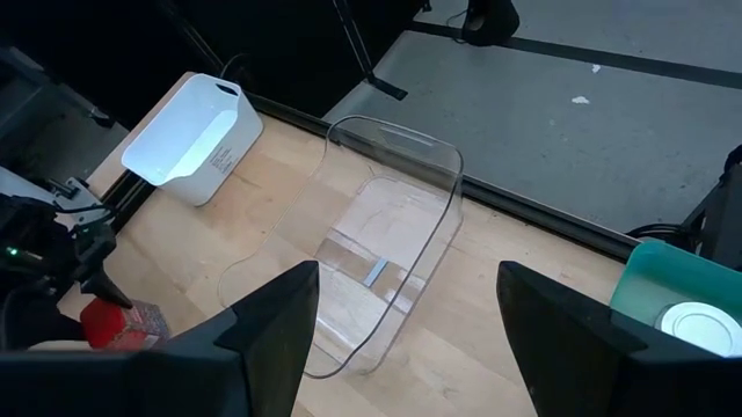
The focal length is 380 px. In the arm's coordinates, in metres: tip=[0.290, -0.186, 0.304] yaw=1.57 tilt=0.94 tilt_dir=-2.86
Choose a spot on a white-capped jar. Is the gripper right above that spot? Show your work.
White-capped jar: pixel (696, 324)
Where the gripper would land: (498, 381)
Gap right in the image ≈ 0.137 m
Gap up in the image ≈ 0.020 m
Image right, in the arm's axes = (cos(yaw), sin(yaw)) = (cos(1.57), sin(1.57)) = (0.001, 1.000)
Image up, in the arm's axes = (-sin(yaw), cos(yaw)) = (-1.000, 0.001)
Move = gap right · image right + gap up · image up = 0.137 · (0.001, 1.000) + 0.020 · (-1.000, 0.001) = (-0.020, 0.137) m
Goal = tip + move = (0.290, -0.186) + (-0.020, 0.137) = (0.270, -0.049) m
Distance to move = √((-0.020)² + 0.137²) = 0.138 m
Lined up (within 0.02 m)? 0.138 ≥ 0.02, so no
